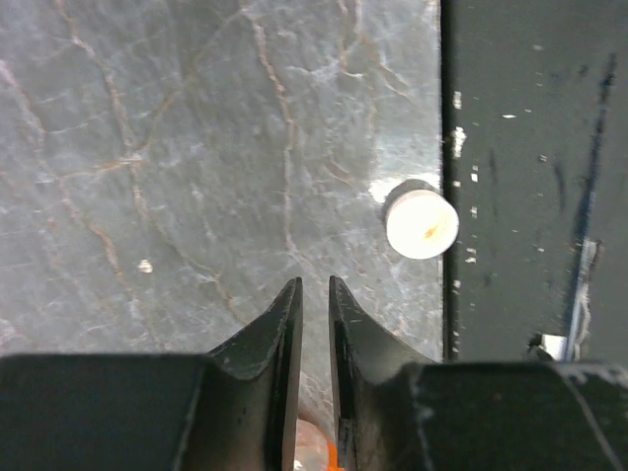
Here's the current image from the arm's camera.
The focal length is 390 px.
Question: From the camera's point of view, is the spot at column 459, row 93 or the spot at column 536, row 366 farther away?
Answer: The spot at column 459, row 93.

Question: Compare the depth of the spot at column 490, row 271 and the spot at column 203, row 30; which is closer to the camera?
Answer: The spot at column 203, row 30.

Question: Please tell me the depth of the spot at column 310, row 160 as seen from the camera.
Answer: 17.3 cm.

